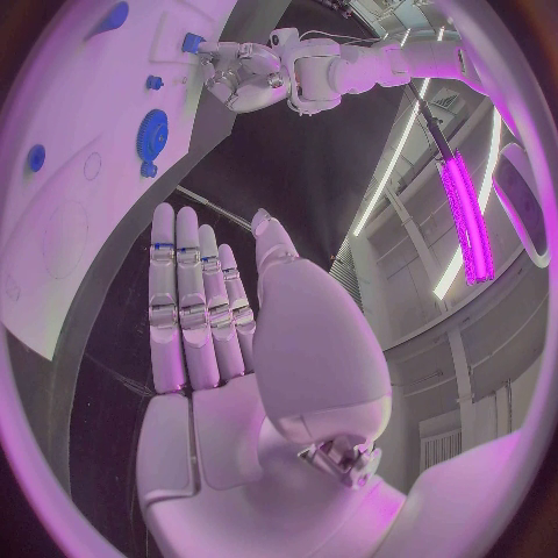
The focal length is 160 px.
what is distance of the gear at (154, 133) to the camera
The gear at (154, 133) sits about 0.13 m away.
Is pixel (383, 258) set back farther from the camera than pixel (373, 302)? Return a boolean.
True
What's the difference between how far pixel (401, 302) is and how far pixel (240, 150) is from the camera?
Approximately 1.13 m.
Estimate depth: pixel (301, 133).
Around 0.78 m.
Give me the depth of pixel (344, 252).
The camera is 1.88 m from pixel (344, 252).
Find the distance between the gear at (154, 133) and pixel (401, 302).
Somewhere around 2.84 m.
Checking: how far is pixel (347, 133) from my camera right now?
I'd say 0.78 m.
